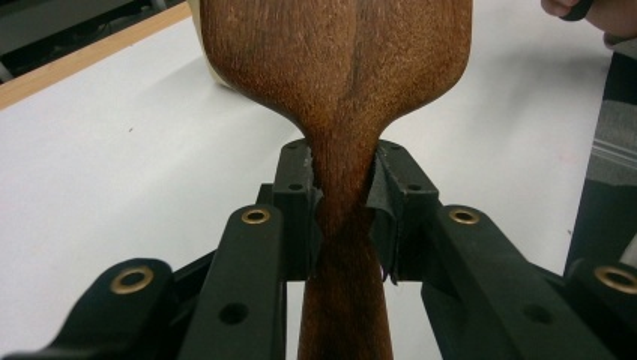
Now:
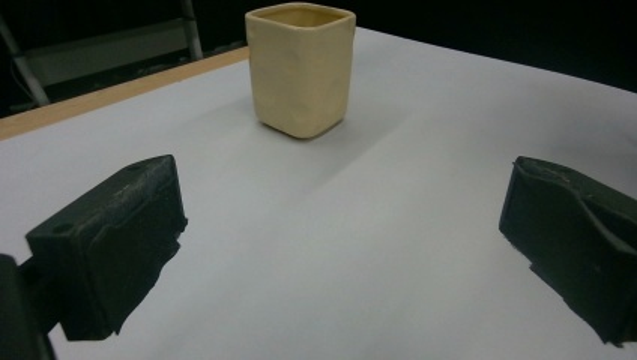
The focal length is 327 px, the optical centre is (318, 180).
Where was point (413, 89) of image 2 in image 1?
hidden
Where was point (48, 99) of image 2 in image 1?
[10, 73]
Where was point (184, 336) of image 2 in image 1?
hidden
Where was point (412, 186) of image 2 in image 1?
hidden
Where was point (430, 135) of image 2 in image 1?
hidden
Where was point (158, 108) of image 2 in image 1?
[112, 79]
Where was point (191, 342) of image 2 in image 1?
hidden
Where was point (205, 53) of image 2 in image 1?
out of view
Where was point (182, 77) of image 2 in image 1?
[135, 39]
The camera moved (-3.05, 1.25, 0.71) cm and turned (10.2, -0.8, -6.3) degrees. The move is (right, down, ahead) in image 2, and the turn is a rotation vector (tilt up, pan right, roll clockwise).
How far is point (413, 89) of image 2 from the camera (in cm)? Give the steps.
Match in image 1: hidden, so can't triangulate
Depth ~ 44.1 cm
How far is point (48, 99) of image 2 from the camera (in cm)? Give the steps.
Match in image 1: (10, 73)
Lens distortion: small
Without the rotation = (10, 73) rotated by (-10.2, 0.8, 6.3) degrees = (43, 105)
Parallax in y = 105 - 99 = 6 px, too small to triangulate
Depth ~ 138.7 cm
